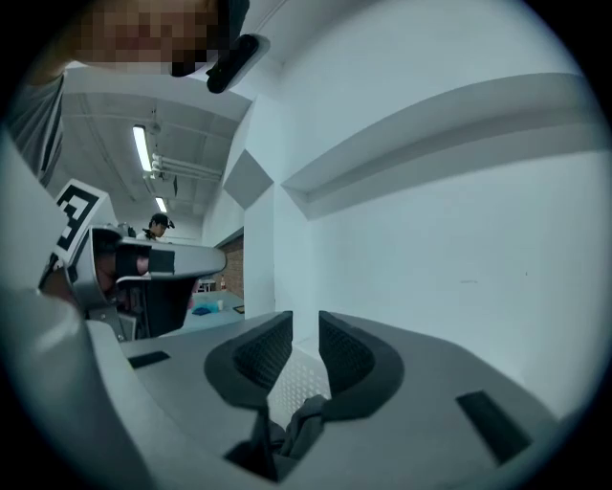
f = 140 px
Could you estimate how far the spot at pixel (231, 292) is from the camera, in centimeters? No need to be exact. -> 162 centimeters.
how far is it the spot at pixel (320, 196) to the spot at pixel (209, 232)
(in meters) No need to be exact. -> 2.84 meters.
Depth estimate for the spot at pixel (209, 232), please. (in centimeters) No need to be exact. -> 263 centimeters.
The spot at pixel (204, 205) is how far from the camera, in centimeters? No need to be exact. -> 383 centimeters.
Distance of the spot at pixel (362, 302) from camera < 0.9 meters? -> Yes.
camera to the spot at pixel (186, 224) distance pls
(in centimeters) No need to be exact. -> 417 centimeters.
